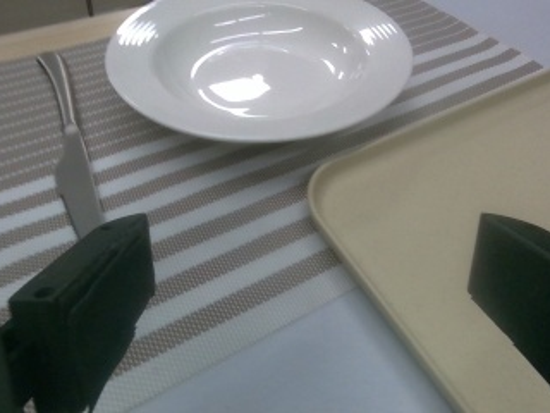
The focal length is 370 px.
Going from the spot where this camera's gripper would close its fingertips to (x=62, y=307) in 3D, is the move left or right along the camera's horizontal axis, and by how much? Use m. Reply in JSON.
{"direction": "left", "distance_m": 0.043}

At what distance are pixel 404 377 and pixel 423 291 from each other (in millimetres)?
43

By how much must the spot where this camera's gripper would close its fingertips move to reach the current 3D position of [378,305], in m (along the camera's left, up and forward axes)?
(-0.039, -0.039, 0.060)

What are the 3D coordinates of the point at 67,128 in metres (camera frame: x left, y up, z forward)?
(0.138, 0.052, 0.247)

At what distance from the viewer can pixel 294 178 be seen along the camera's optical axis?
22.9 centimetres

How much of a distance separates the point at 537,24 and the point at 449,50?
0.115 m

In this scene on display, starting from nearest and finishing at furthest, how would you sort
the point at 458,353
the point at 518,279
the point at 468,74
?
the point at 518,279 → the point at 458,353 → the point at 468,74

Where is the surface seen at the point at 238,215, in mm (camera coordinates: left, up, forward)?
(21, -5, 211)

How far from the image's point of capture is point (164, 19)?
0.958ft

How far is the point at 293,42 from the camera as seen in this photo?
1.016 ft

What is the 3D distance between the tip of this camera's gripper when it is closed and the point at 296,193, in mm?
110

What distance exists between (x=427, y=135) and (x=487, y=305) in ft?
0.591

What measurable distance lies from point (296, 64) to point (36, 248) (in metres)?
0.219

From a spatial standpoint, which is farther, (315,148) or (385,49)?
(385,49)

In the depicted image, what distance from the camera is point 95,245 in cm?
7.6

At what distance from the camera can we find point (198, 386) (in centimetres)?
15.7

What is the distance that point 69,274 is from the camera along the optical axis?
6.5 centimetres

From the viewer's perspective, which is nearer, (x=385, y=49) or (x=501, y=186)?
(x=501, y=186)

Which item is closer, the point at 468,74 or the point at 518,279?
the point at 518,279

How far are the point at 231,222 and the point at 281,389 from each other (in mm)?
89

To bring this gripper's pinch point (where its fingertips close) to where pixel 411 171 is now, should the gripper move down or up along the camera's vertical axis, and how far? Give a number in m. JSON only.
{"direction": "up", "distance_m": 0.029}

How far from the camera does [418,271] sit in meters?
0.190

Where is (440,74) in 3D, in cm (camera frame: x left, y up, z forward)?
(-13.4, 10.6, 30.0)

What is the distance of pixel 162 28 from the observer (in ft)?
0.942

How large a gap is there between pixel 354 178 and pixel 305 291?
80 mm

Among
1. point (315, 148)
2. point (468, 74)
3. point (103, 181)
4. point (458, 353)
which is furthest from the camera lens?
point (468, 74)

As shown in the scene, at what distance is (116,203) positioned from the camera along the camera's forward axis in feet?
0.703
